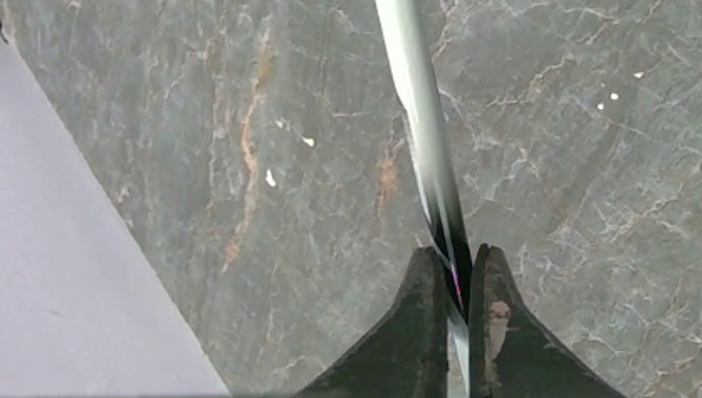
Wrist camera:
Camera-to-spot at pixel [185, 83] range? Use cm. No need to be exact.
approximately 47 centimeters
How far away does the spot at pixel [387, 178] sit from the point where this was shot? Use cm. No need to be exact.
approximately 37 centimeters
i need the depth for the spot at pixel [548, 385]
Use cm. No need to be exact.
approximately 8 centimeters
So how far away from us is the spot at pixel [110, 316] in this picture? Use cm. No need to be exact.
approximately 63 centimeters
